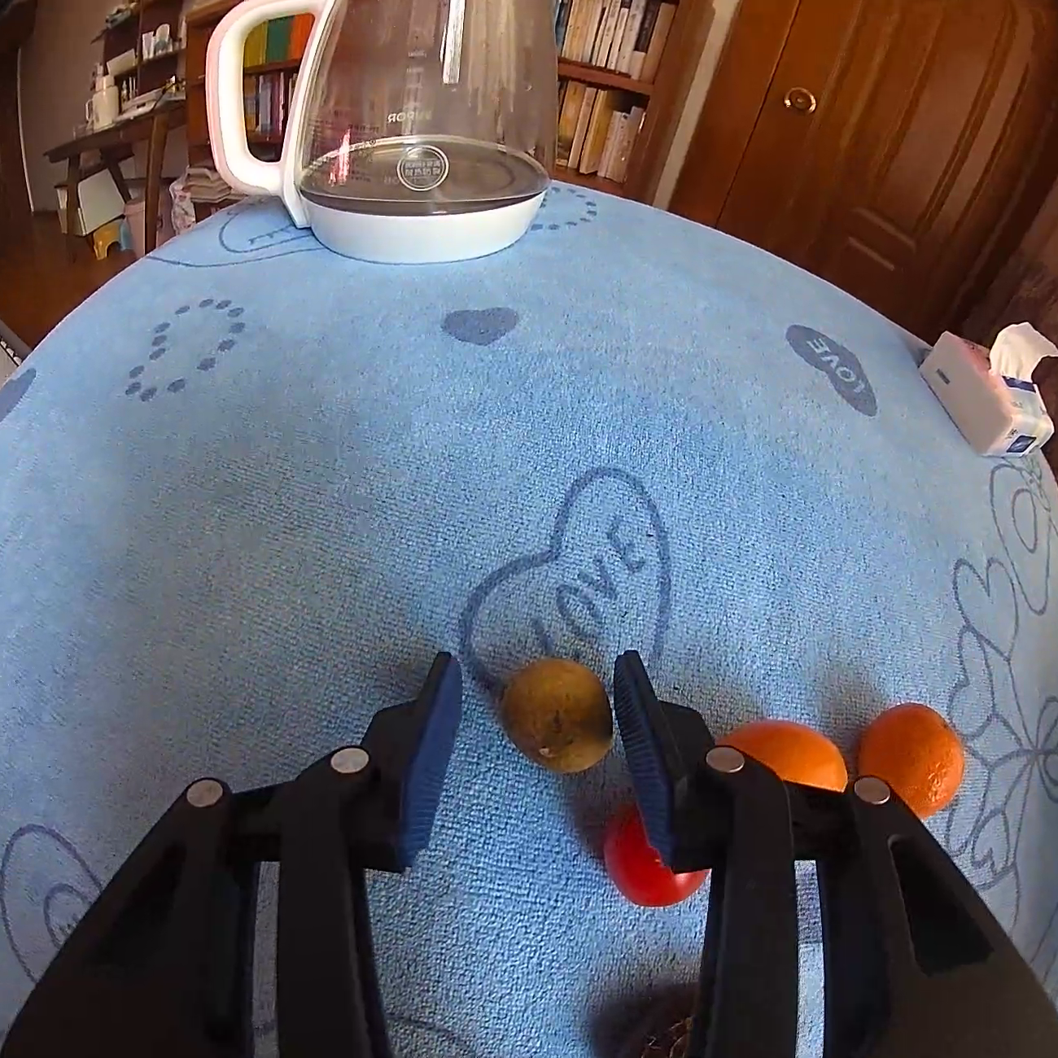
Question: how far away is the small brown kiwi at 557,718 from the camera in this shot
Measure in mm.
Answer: Maybe 108 mm.

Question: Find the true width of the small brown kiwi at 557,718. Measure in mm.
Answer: About 25 mm, judging by the image.

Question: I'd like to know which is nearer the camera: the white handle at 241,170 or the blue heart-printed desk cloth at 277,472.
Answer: It's the blue heart-printed desk cloth.

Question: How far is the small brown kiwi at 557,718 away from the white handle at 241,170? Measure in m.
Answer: It's about 0.310 m.

